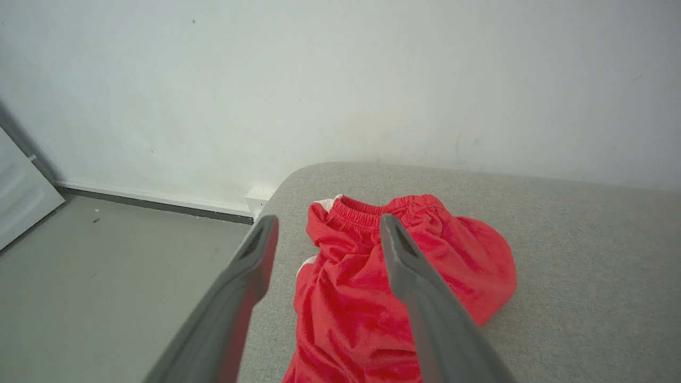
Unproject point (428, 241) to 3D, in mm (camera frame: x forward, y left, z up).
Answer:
(226, -77, -50)

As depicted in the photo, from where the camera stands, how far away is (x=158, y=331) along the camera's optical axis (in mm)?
632

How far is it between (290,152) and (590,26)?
0.594m

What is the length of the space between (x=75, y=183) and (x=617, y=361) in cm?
158.8

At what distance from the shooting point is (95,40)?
23.25 inches

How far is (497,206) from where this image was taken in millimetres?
339

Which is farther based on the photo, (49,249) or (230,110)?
(49,249)

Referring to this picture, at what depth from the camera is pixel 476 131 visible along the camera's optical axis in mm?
492

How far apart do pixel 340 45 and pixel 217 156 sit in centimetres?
47.8

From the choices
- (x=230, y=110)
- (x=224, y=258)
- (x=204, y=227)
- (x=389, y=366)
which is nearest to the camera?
(x=389, y=366)

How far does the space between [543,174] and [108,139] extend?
1.190 meters

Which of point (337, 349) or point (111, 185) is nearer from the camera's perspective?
point (337, 349)

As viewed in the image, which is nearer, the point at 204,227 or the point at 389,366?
the point at 389,366

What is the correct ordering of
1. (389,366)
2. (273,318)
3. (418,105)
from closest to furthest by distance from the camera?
(389,366) < (273,318) < (418,105)

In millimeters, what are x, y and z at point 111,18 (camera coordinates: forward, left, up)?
(543, 493, 361)

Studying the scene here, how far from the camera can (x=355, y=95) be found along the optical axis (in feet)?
1.697

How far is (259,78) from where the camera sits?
1.806 ft

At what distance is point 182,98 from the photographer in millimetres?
639

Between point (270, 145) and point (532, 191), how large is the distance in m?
0.555

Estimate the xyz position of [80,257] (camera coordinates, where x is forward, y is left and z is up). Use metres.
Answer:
(0.844, 0.865, -0.247)

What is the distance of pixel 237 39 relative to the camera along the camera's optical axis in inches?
19.97

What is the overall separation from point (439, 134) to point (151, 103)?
28.18 inches

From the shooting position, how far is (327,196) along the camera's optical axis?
39.3 cm
